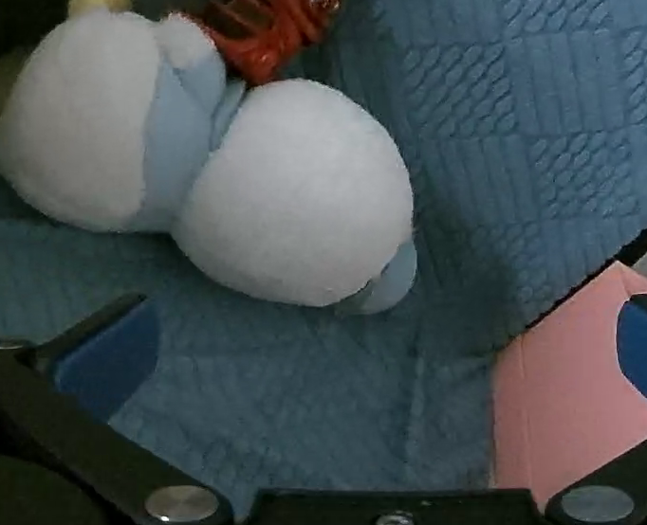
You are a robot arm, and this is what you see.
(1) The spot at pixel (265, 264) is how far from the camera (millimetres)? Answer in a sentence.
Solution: In camera coordinates, the spot at pixel (265, 264) has a depth of 378 mm.
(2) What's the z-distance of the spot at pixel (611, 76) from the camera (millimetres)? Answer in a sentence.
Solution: The z-distance from the camera to the spot at pixel (611, 76) is 395 mm.
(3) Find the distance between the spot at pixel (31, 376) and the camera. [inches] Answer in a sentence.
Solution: The z-distance from the camera to the spot at pixel (31, 376) is 3.6 in.
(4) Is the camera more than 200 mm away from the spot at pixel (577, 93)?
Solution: Yes.
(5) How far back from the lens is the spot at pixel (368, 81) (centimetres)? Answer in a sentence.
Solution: The camera sees the spot at pixel (368, 81) at a depth of 43.9 cm.
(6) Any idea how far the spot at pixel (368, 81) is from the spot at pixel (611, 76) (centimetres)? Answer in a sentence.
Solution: The segment joining the spot at pixel (368, 81) and the spot at pixel (611, 76) has a length of 15.3 cm.
